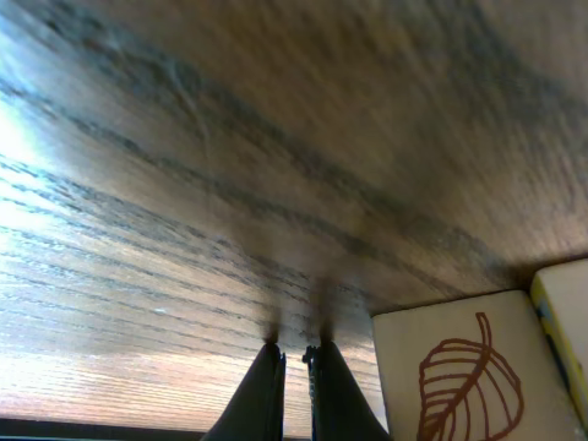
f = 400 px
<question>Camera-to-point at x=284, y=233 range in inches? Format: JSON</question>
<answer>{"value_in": 2.1}</answer>
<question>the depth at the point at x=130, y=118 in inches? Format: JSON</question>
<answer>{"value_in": 1.4}</answer>
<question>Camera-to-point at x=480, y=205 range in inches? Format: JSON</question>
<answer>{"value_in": 1.9}</answer>
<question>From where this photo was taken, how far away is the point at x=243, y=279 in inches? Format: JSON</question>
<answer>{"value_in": 2.5}</answer>
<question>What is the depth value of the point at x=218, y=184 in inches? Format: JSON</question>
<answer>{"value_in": 1.7}</answer>
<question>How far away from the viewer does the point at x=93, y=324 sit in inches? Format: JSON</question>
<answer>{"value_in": 3.0}</answer>
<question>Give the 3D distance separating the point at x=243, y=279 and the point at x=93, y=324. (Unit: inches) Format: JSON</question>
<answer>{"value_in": 1.4}</answer>
